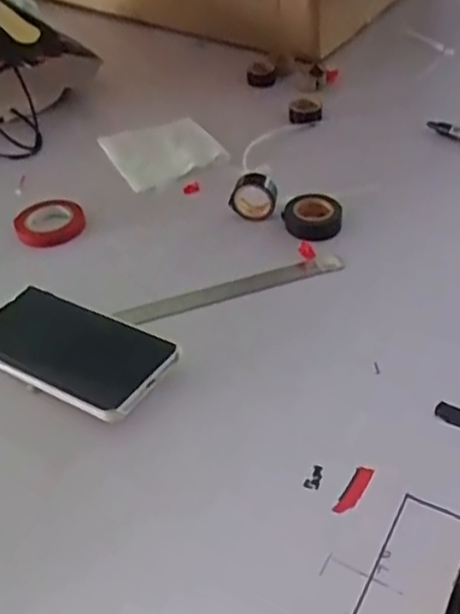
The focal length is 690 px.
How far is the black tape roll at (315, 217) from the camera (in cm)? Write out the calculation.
Edge pixels: (281, 217), (342, 217)
True span ≈ 5.7 cm
Span in the image = 342 - 281 = 61 px
Distance from the camera = focal length × true span / span in the image = 690 × 5.7 / 61 = 64.5 cm
